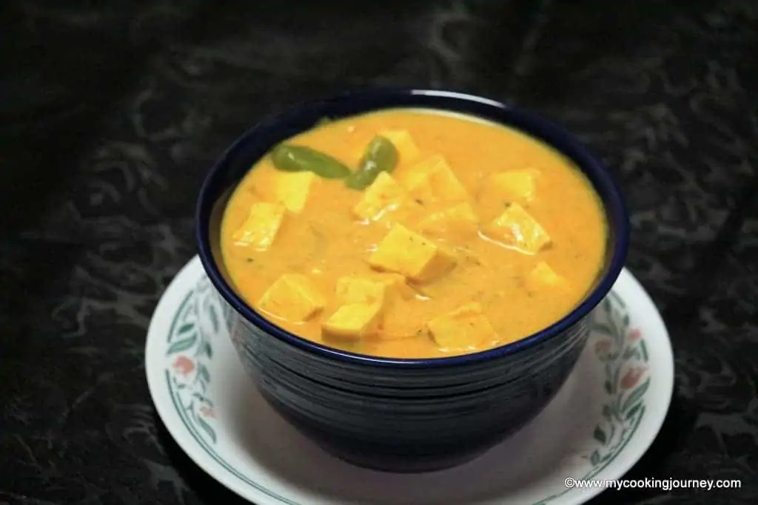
Input: 5.5 centimetres wide hole, the dark blue bowl located at (384,386) pass or not
Write 1 for yes and 0 for no.
Output: 0
Input: Next: overall length of the green chili pepper located at (308,161).
Output: 2.9 centimetres.
Input: Measure the paneer cube located at (411,256) for me, longest side.
Output: 2.6 centimetres.
Input: Which sits closer to the camera, the green chili pepper located at (308,161) or the dark blue bowl located at (384,386), in this frame?
Output: The dark blue bowl.
Input: Report the depth value at the paneer cube located at (411,256).
Output: 50.3 centimetres.
